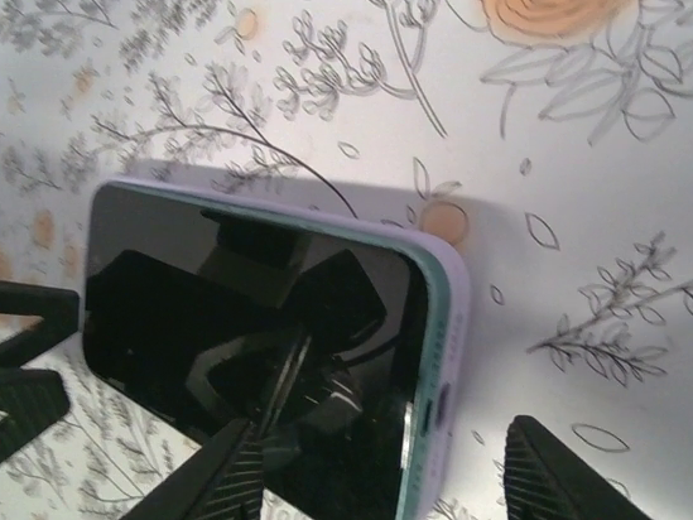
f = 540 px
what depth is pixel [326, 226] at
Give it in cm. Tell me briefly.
About 13 cm.
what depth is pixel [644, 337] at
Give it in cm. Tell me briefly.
About 10 cm.
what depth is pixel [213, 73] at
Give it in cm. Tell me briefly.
About 18 cm.
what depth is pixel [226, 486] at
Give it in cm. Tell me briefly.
About 8 cm.
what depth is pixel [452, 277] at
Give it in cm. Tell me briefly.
About 12 cm.
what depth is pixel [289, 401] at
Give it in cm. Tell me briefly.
About 14 cm.
